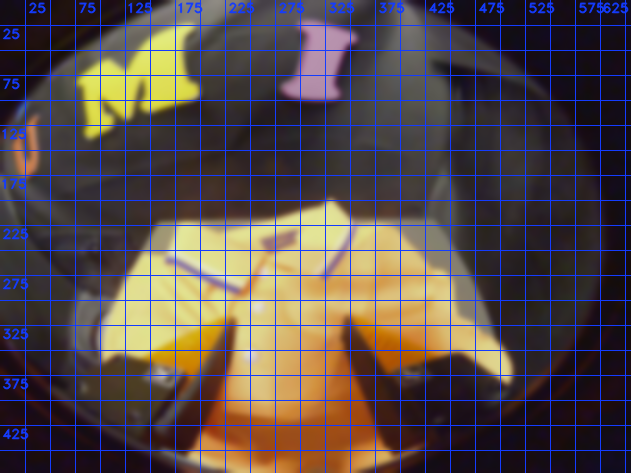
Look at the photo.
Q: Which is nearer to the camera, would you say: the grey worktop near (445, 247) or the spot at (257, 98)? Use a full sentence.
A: Comparing the grey worktop near (445, 247) and the spot at (257, 98), the smaller distance from the camera belongs to the grey worktop near (445, 247).
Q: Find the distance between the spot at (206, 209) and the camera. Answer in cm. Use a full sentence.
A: The z-distance from the camera to the spot at (206, 209) is 59.2 cm.
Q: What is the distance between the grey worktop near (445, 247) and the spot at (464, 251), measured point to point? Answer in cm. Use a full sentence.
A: As the crow flies, the grey worktop near (445, 247) to the spot at (464, 251) is 35.3 cm.
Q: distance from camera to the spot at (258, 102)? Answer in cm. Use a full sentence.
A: By my estimate, the spot at (258, 102) is 37.7 cm from the camera.
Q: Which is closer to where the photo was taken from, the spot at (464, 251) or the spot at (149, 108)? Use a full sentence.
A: The nearer to the camera, of the spot at (464, 251) and the spot at (149, 108), is the spot at (149, 108).
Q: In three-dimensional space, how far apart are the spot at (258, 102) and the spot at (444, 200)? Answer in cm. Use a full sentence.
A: A straight line from the spot at (258, 102) to the spot at (444, 200) would be 53.0 cm long.
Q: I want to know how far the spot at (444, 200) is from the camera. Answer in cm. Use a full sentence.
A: The spot at (444, 200) lies at roughly 47.5 cm from the camera.
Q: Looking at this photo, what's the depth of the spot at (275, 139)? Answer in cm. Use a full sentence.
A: From the viewpoint of this photo, the spot at (275, 139) is 47.0 cm away.
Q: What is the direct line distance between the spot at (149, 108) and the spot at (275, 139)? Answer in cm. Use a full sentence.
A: In the real scene, the spot at (149, 108) and the spot at (275, 139) are separated by 34.9 cm, point to point.
